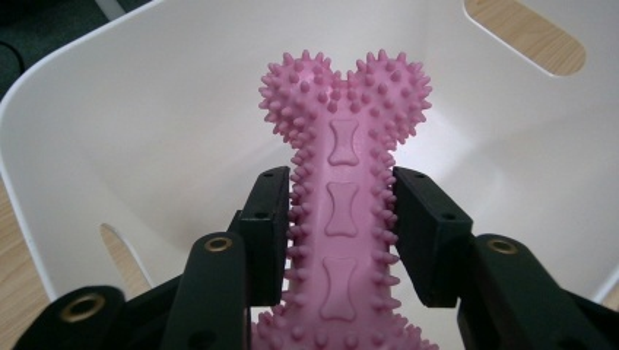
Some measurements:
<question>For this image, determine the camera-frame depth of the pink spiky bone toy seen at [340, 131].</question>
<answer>8.5cm</answer>
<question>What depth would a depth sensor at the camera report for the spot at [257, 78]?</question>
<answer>20.4cm</answer>
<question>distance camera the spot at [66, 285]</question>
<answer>9.2cm</answer>
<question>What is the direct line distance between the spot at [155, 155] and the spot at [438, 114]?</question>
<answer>22.7cm</answer>
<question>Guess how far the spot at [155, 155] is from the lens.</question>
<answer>18.5cm</answer>
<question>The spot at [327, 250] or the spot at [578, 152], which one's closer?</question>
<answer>the spot at [327, 250]</answer>
